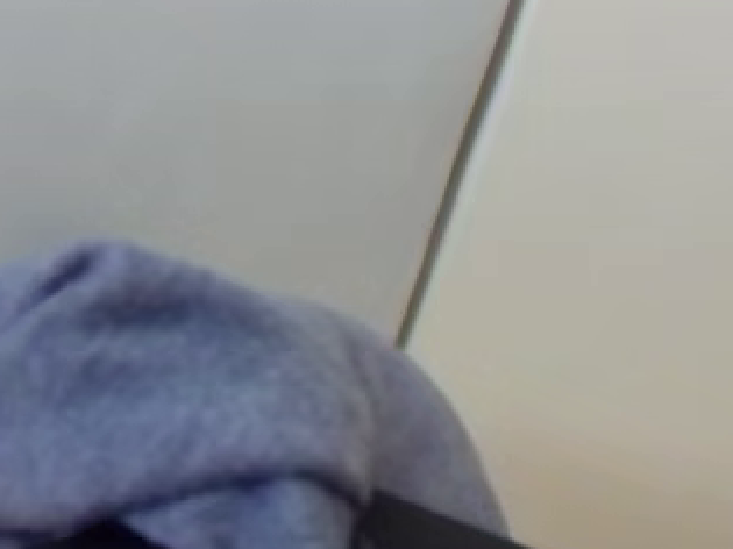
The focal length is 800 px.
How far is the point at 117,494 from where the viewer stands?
0.235 ft

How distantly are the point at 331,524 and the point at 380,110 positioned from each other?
425 mm

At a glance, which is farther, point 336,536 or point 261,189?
point 261,189

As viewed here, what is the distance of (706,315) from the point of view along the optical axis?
71.7 cm

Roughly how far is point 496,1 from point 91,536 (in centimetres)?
45.8

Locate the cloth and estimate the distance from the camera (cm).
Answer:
(129, 387), 7.6 cm

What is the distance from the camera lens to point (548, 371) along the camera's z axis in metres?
0.641

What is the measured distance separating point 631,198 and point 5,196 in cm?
43.3

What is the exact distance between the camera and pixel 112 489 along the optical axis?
72 mm

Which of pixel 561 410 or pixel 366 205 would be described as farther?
pixel 561 410

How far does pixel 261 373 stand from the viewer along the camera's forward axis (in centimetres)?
7.8

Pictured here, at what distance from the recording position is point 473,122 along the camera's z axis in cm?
51.7

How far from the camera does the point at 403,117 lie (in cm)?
48.9

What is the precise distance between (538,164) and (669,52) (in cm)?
12.8

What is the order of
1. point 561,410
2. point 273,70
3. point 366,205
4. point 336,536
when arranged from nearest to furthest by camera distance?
point 336,536 → point 273,70 → point 366,205 → point 561,410

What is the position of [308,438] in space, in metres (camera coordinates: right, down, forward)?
(-0.005, 0.016, 0.075)

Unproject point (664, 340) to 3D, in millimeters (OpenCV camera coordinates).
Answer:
(276, 60, 702)

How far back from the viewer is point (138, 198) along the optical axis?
0.438 meters
